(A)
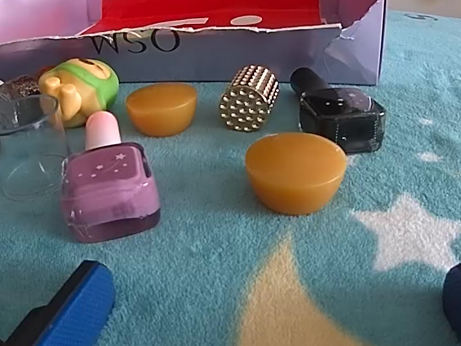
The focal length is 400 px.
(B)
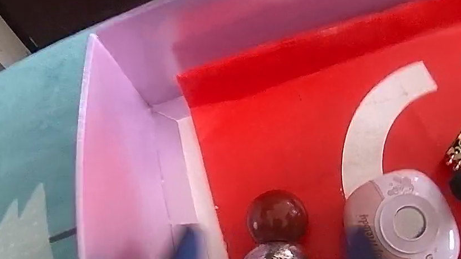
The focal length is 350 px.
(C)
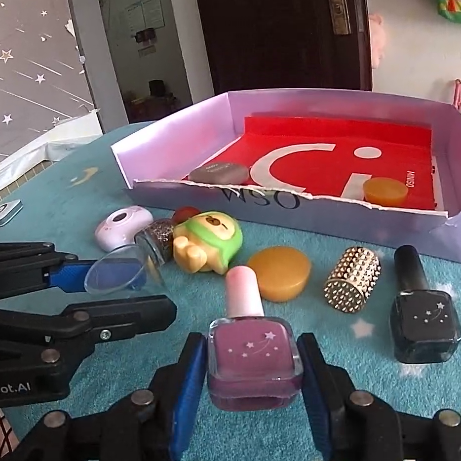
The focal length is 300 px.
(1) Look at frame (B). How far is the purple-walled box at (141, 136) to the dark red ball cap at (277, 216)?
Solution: 8.1 cm
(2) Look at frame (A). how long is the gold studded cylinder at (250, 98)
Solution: 3.6 cm
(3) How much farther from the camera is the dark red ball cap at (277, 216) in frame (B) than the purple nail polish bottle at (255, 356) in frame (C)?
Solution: 3.1 cm
